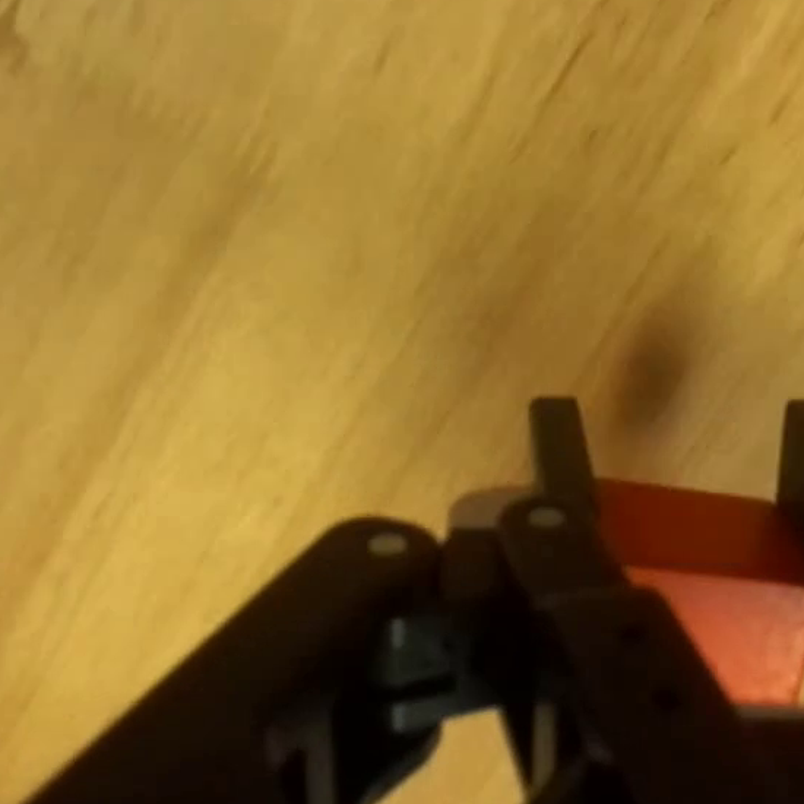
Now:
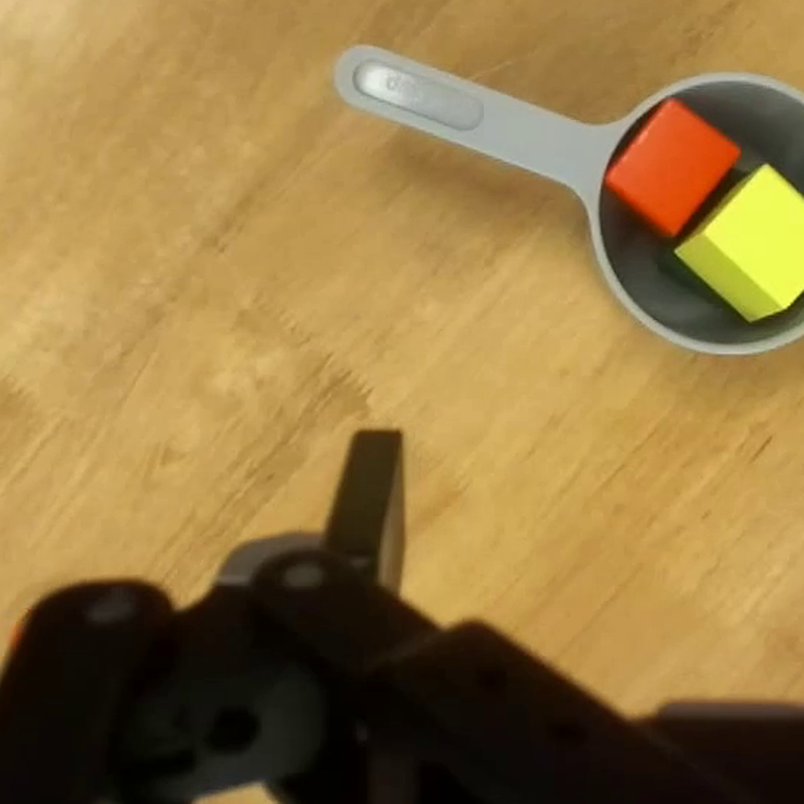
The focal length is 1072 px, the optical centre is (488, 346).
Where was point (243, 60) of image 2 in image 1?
out of view
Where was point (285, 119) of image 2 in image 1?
out of view
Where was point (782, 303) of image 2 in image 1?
out of view
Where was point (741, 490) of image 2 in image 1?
out of view
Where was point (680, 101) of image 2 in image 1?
out of view
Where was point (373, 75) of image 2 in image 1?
out of view
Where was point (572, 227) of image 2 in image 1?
out of view
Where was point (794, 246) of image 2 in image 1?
out of view
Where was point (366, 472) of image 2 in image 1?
on the gripper
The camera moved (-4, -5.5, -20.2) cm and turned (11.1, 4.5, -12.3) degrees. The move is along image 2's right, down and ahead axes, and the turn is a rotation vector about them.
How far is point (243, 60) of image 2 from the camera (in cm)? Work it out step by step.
In image 1: out of view, so can't triangulate
Depth ≈ 37.7 cm
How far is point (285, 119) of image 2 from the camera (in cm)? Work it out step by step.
In image 1: out of view, so can't triangulate
Depth ≈ 37.9 cm
